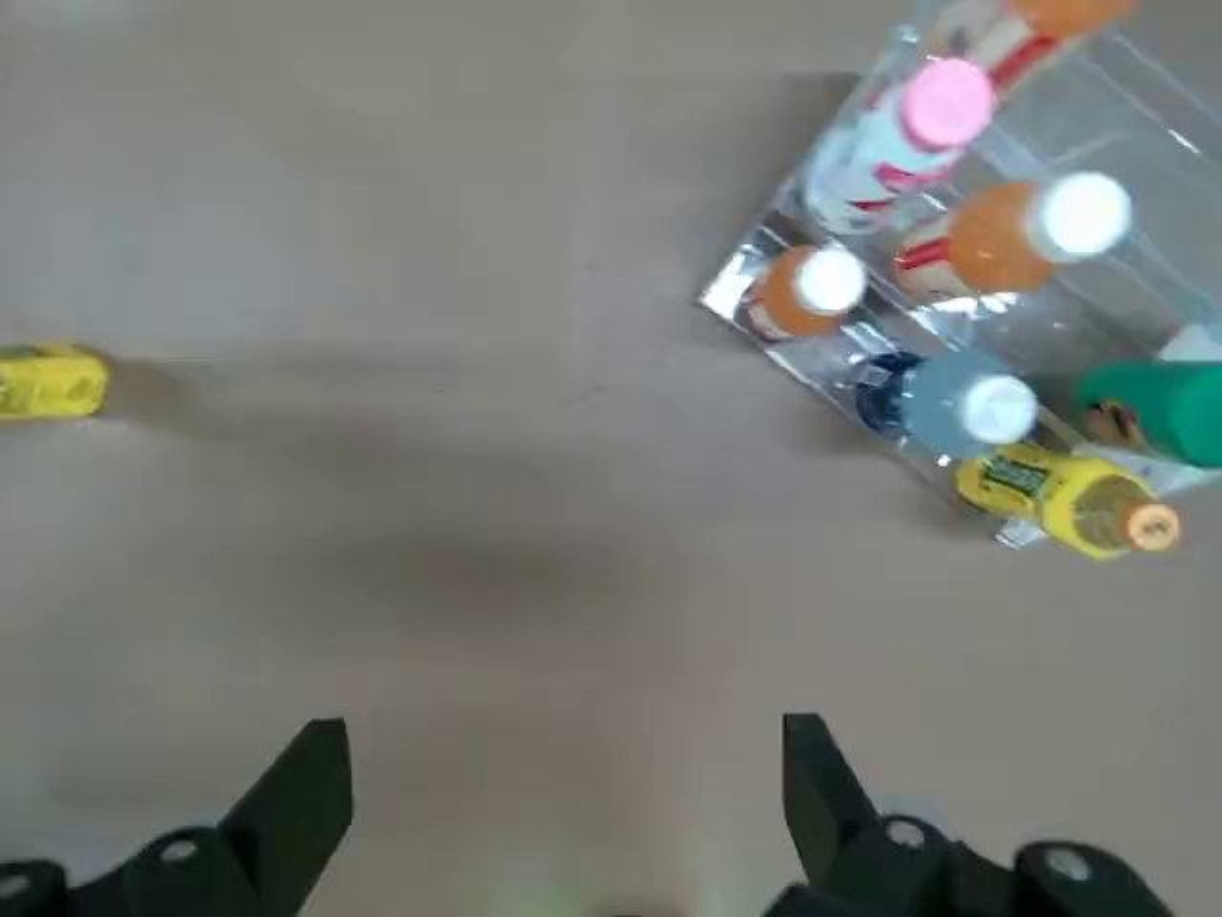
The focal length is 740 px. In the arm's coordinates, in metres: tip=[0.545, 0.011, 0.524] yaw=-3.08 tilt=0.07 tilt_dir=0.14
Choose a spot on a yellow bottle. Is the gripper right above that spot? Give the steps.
Yellow bottle: pixel (1096, 507)
Going straight down, the gripper lands at: (648, 452)
Gap right in the image ~ 0.293 m
Gap up in the image ~ -0.017 m
Image right, in the arm's axes = (cos(yaw), sin(yaw)) = (cos(-3.08), sin(-3.08)) = (-0.998, -0.062)
Image up, in the arm's axes = (-sin(yaw), cos(yaw)) = (0.062, -0.998)
Move = gap right * image right + gap up * image up = 0.293 * (-0.998, -0.062) + (-0.017) * (0.062, -0.998) = (-0.293, -0.001) m
Goal = tip + move = (0.545, 0.011) + (-0.293, -0.001) = (0.252, 0.010) m
Distance to move = sqrt((-0.293)**2 + (-0.001)**2) = 0.293 m
Lined up (within 0.02 m)? 0.293 >= 0.02, so no
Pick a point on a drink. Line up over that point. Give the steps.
Drink: pixel (1007, 239)
Going straight down, the gripper lands at: (648, 452)
Gap right in the image ~ 0.195 m
Gap up in the image ~ 0.138 m
Image right, in the arm's axes = (cos(yaw), sin(yaw)) = (cos(-3.08), sin(-3.08)) = (-0.998, -0.062)
Image up, in the arm's axes = (-sin(yaw), cos(yaw)) = (0.062, -0.998)
Move = gap right * image right + gap up * image up = 0.195 * (-0.998, -0.062) + 0.138 * (0.062, -0.998) = (-0.186, -0.150) m
Goal = tip + move = (0.545, 0.011) + (-0.186, -0.150) = (0.359, -0.139) m
Distance to move = sqrt((-0.186)**2 + (-0.150)**2) = 0.239 m
Lined up to begin with (within 0.02 m)? 0.239 >= 0.02, so no
